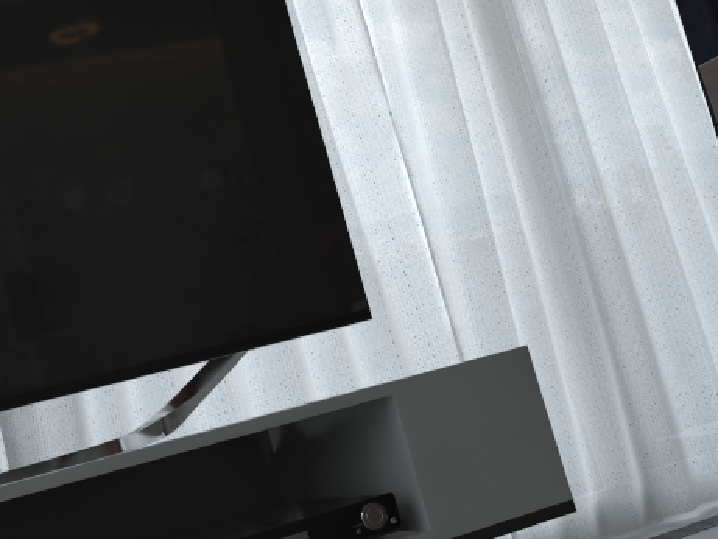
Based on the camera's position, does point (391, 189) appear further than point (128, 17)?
Yes

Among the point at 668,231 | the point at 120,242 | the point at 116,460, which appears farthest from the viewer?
the point at 668,231

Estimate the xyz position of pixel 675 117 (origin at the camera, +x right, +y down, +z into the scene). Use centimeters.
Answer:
(87, -42, 383)

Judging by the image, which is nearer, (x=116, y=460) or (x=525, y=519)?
(x=116, y=460)

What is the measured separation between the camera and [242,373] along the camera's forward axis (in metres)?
3.22

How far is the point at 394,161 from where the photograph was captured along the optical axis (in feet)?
11.3

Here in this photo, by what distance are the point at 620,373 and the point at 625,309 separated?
16 cm

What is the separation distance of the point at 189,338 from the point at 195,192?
0.63 ft

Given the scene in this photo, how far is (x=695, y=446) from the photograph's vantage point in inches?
144

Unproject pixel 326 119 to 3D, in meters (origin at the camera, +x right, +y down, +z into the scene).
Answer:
(-0.08, -0.36, 3.34)

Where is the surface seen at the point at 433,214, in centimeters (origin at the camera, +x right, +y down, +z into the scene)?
(19, -14, 347)

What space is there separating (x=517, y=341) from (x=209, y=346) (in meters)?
1.76

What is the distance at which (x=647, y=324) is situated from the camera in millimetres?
3665

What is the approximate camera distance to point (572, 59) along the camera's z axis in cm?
374

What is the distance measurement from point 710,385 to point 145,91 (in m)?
2.23

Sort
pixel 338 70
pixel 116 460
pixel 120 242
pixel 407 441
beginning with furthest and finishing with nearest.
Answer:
1. pixel 338 70
2. pixel 120 242
3. pixel 407 441
4. pixel 116 460

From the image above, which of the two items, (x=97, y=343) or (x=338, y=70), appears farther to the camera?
(x=338, y=70)

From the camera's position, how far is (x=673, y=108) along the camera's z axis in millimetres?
3825

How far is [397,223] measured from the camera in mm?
3409

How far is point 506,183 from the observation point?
3.53 m

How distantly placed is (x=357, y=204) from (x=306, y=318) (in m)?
1.58

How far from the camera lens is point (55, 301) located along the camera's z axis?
1.72 metres

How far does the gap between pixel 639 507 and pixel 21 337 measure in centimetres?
217
